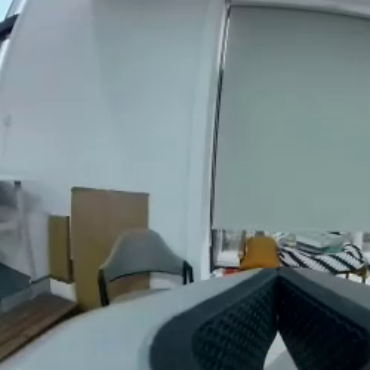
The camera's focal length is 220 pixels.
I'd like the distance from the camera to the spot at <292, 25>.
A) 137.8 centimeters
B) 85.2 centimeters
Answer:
A
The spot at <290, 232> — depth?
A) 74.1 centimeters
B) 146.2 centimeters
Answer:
B
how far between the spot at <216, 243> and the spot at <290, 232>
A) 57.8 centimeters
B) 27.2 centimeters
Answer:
A
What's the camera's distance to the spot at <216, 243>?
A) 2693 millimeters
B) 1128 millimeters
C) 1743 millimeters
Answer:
C
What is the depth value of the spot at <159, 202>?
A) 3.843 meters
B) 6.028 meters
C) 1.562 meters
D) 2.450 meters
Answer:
C
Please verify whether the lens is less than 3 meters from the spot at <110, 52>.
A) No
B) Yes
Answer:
B
